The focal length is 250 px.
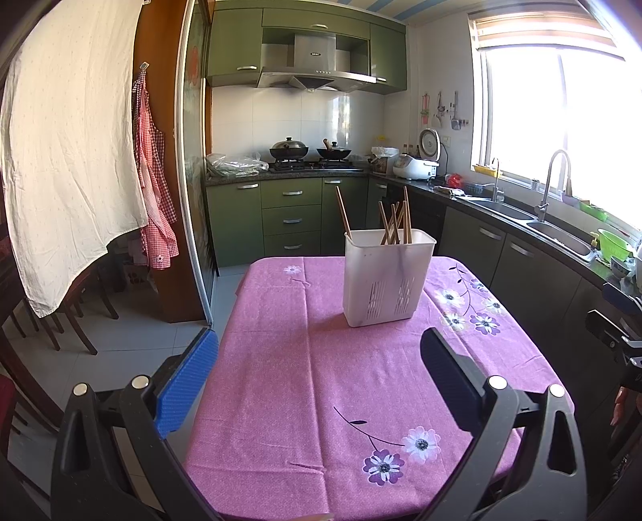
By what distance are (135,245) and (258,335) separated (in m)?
1.069

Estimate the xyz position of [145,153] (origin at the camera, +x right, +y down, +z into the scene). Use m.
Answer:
(-0.810, -0.511, 0.865)

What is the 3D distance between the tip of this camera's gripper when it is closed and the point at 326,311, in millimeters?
338

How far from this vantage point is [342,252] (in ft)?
7.140

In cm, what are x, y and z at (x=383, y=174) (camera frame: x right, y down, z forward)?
(50.2, -68.4, 178.9)

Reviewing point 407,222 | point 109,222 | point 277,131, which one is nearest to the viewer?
point 407,222

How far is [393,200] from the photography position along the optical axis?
1.621m

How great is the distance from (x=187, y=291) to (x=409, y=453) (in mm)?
1391

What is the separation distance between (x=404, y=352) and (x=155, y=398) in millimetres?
373

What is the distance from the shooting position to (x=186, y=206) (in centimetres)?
107.7

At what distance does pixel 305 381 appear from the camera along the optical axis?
319 millimetres

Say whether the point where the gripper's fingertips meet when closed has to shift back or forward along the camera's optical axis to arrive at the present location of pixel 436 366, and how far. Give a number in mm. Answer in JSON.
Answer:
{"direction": "back", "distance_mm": 39}

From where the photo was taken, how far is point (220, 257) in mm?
1872

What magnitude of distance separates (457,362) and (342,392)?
0.264 m

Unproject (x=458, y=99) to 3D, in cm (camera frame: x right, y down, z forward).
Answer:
(108.5, -126.4, 137.1)

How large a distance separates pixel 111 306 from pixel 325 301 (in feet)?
5.714

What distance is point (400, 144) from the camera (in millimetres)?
2067

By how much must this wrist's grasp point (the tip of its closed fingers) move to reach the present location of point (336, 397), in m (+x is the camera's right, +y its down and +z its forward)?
(0.024, 0.145, 0.164)

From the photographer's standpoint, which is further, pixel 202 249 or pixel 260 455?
pixel 202 249

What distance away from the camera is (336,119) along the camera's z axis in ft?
6.934

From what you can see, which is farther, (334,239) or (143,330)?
(334,239)

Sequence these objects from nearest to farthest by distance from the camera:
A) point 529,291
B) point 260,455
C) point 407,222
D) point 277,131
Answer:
point 260,455
point 407,222
point 529,291
point 277,131

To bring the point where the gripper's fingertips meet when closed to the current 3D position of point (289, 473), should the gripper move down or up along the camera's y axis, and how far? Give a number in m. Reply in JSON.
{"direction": "down", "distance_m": 0.196}

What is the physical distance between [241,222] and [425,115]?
181.0cm

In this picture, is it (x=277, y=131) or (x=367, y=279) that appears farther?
(x=277, y=131)

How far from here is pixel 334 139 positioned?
219.2 centimetres

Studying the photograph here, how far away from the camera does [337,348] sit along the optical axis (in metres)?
0.377
